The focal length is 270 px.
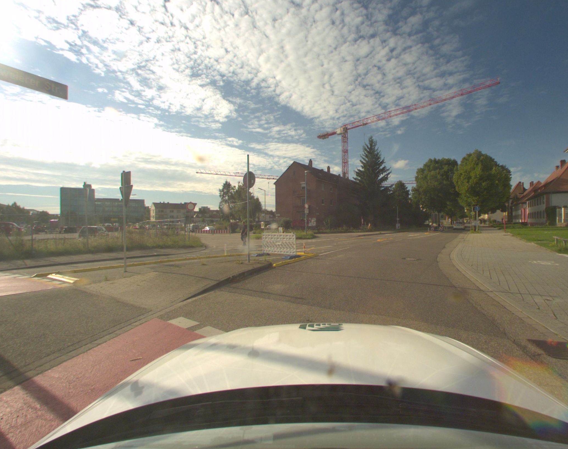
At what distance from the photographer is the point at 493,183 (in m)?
30.9

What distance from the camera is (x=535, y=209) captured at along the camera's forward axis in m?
58.9

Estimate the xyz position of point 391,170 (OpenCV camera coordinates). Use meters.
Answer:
(21.34, -10.47, 50.16)

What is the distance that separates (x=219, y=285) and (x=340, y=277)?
3.15 meters

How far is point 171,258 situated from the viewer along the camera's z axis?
13249mm

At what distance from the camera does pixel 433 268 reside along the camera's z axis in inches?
328

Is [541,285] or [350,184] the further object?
[350,184]

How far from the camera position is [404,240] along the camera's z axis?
21392 millimetres

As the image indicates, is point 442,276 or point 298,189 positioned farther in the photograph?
point 298,189

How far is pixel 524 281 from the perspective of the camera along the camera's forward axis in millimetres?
6085

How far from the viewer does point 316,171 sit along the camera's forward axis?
53433 mm

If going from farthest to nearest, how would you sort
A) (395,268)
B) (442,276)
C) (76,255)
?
1. (76,255)
2. (395,268)
3. (442,276)

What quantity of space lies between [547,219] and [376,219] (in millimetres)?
35779

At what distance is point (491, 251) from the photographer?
12405 millimetres

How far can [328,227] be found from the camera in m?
45.6

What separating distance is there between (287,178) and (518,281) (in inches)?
1854

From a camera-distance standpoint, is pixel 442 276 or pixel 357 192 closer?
pixel 442 276

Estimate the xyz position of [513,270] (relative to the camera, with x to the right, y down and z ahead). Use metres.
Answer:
(7.15, 1.41, 7.51)

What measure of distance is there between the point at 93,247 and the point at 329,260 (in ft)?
41.6

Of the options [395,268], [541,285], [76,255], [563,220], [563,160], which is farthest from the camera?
[563,160]

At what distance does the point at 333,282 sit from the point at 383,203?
47.6 metres

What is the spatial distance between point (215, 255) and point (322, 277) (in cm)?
816

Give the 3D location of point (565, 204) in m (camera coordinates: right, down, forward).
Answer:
(55.29, -3.86, 46.00)
